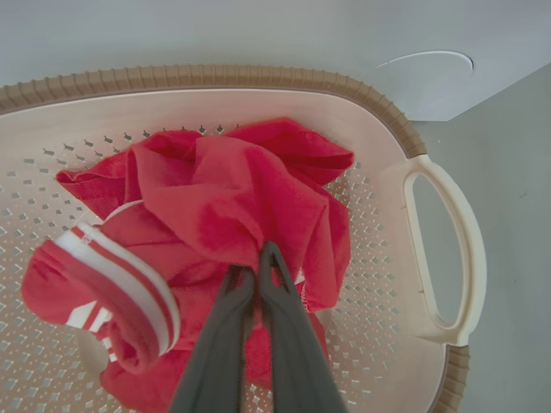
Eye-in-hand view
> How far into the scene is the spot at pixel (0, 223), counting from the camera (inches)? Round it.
I'd estimate 6 in.
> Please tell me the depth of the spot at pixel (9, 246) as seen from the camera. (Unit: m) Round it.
Somewhere near 0.16 m.
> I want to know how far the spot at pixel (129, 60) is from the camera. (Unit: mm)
Around 152 mm.
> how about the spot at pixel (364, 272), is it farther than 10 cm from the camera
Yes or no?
yes
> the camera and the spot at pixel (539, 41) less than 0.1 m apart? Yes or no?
no
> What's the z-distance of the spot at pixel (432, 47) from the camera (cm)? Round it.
The camera is 18 cm from the spot at pixel (432, 47).
